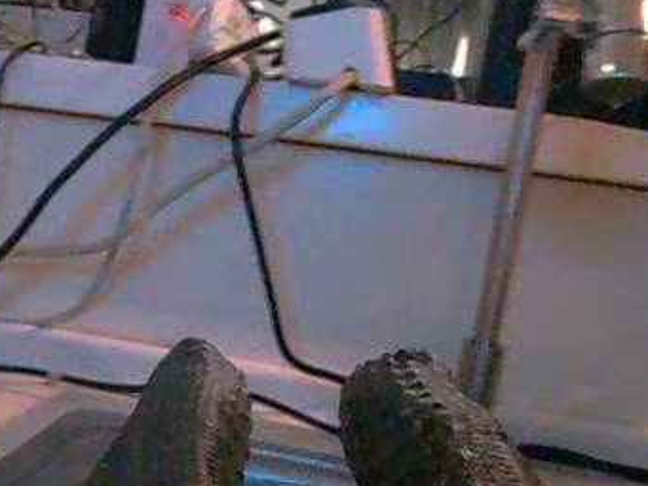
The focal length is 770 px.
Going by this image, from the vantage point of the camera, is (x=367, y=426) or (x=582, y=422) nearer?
(x=367, y=426)

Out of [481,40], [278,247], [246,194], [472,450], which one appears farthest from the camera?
[481,40]

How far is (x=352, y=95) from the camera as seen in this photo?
0.488 m

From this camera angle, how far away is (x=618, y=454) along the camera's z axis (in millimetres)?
510

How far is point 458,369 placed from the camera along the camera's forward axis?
48.0cm

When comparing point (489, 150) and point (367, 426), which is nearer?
point (367, 426)

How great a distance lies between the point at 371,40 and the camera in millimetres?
473

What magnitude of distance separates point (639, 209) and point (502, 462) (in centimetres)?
46.2

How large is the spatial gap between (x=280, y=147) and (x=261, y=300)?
10.4cm

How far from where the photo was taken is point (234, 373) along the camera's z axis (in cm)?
9.5

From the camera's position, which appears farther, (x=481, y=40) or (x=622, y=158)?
(x=481, y=40)

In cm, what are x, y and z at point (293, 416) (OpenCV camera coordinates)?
(-2.2, 11.9, 50.9)

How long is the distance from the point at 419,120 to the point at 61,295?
10.86 inches

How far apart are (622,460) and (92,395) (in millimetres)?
360

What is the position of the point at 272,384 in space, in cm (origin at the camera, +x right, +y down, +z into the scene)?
(-3.6, 9.9, 51.8)

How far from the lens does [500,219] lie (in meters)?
0.463

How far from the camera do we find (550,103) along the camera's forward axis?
517 millimetres

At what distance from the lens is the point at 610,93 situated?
0.953 ft

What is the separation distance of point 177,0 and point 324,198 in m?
0.189

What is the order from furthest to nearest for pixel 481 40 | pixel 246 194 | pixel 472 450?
1. pixel 481 40
2. pixel 246 194
3. pixel 472 450

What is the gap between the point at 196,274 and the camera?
519 millimetres

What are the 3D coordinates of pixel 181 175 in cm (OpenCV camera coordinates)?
(-9.7, -4.5, 50.7)

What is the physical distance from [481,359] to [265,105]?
209mm
